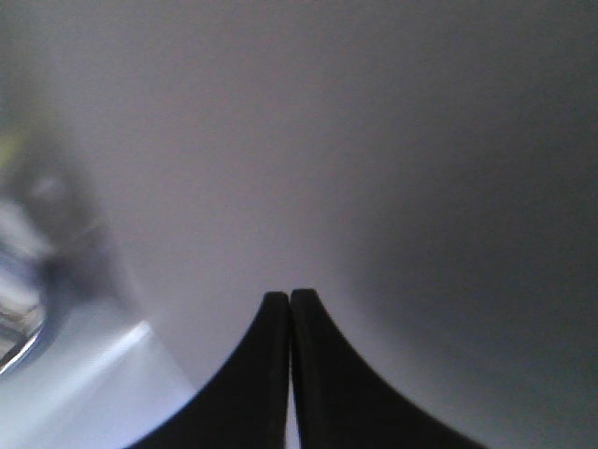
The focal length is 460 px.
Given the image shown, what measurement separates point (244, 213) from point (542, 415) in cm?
12.2

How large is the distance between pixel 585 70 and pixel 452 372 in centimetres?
8.3

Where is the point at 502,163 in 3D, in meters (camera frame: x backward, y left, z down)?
(-0.080, -0.036, -0.007)

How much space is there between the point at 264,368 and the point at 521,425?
65 millimetres

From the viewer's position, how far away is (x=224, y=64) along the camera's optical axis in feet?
0.45

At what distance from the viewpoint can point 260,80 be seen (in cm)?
12.8

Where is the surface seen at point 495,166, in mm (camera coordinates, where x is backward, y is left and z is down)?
(-81, -36, -7)

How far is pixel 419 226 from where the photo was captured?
0.343 feet

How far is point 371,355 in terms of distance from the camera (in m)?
0.16

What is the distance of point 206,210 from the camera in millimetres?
228

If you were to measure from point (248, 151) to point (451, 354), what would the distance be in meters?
0.09

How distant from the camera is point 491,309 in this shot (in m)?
0.10

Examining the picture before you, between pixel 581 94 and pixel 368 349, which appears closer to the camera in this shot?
pixel 581 94

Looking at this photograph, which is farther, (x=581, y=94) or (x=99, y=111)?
(x=99, y=111)

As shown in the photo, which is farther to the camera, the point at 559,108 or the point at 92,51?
the point at 92,51

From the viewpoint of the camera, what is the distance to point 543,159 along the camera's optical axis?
0.243 feet

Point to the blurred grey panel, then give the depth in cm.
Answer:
(375, 140), 10.3 cm

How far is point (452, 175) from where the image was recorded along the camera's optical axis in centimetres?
8.9
